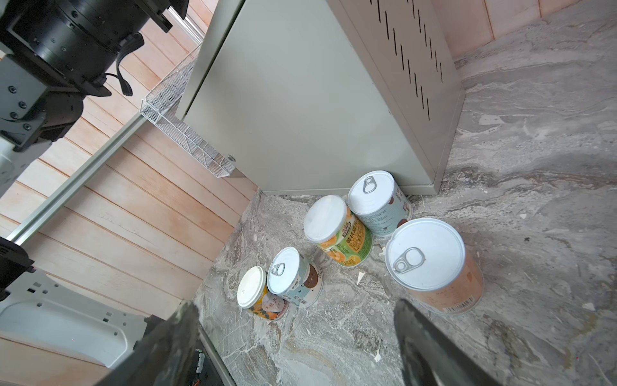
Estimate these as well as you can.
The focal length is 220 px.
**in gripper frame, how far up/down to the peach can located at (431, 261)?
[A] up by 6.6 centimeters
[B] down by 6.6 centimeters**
[B]

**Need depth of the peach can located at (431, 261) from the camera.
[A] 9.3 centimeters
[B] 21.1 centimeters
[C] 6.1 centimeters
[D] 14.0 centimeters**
[B]

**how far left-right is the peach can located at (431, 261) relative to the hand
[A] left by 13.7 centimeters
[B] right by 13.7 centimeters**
[B]

